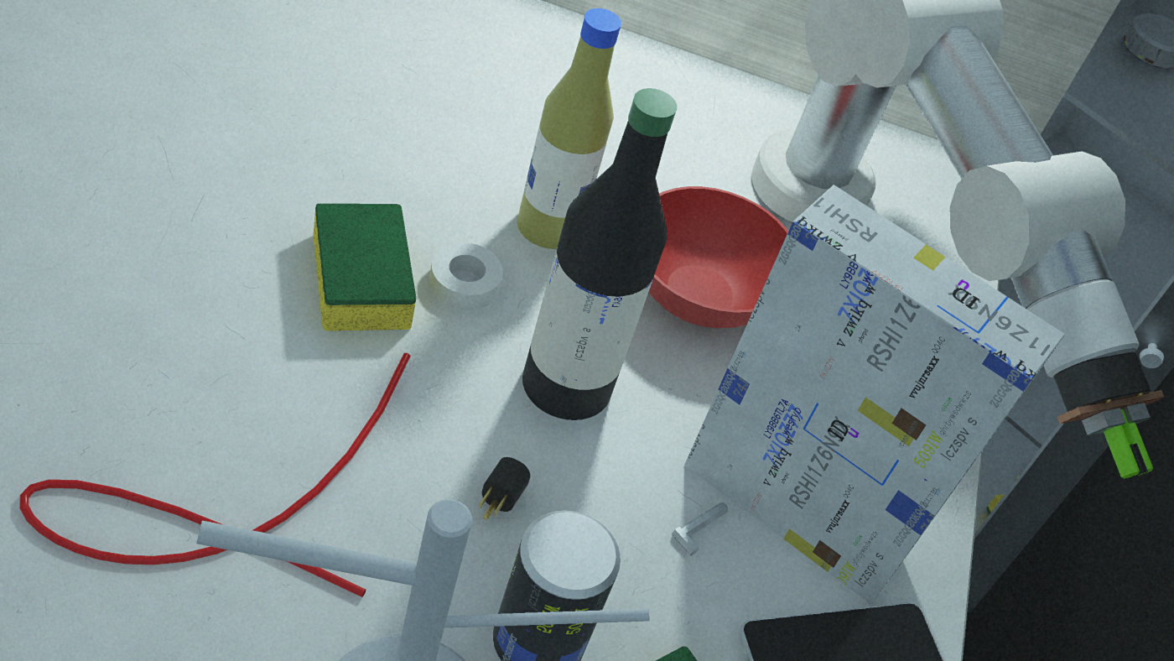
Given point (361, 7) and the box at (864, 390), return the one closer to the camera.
The box at (864, 390)
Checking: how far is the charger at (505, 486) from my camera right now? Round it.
Approx. 1.00 m
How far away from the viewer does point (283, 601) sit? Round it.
Approx. 0.93 m
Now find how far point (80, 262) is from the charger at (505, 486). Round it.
Approx. 0.40 m
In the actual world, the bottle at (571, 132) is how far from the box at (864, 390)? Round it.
Approx. 0.35 m
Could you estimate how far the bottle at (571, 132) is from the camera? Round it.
Approx. 1.12 m
